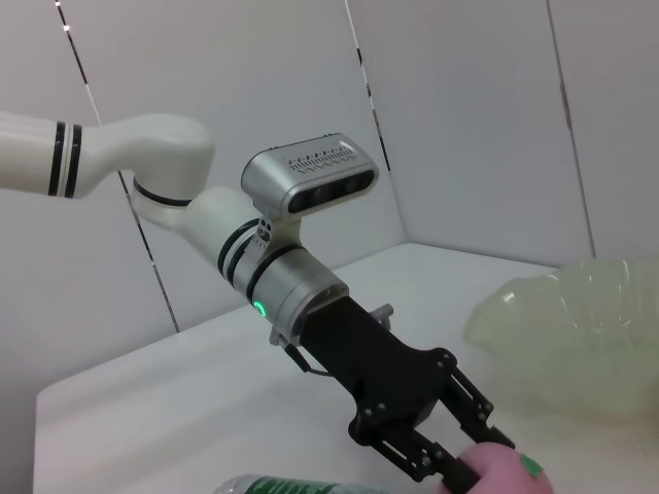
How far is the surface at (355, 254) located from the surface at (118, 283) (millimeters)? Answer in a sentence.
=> The distance separating the surface at (355, 254) and the surface at (118, 283) is roughly 373 mm.
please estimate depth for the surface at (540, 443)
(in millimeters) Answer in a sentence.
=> The surface at (540, 443) is at a depth of 434 mm.
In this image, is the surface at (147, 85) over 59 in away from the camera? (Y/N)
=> N
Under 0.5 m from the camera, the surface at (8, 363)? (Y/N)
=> N
